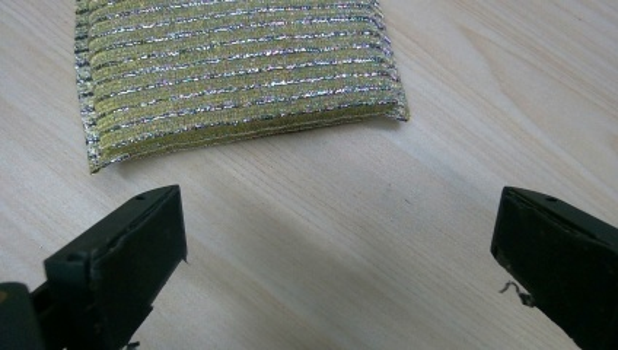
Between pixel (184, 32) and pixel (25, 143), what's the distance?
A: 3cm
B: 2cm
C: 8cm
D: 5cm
C: 8cm
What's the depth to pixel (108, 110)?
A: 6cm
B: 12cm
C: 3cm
B: 12cm
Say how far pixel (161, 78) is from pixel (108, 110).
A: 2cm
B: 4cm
A: 2cm
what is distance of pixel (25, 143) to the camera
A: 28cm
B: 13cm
B: 13cm
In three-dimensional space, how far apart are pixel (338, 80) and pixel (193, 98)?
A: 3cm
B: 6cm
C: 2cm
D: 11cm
B: 6cm
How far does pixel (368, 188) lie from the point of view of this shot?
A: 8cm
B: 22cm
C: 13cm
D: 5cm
C: 13cm
